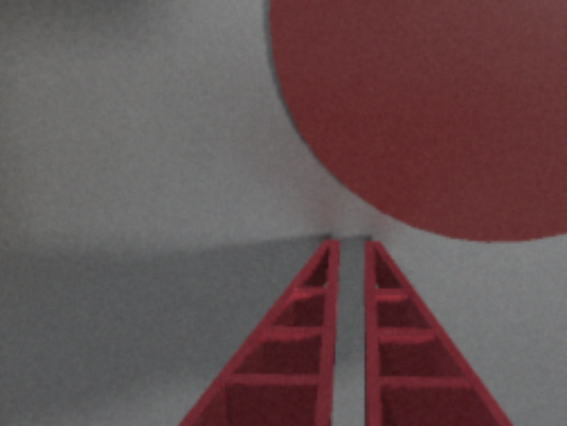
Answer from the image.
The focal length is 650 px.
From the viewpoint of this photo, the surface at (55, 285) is 179 mm away.
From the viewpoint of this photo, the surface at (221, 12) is 139 mm away.
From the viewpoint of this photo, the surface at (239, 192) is 160 mm away.
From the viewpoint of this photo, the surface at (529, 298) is 165 mm away.
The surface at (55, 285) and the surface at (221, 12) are 85 mm apart.
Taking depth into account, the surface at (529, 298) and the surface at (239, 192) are 79 mm apart.
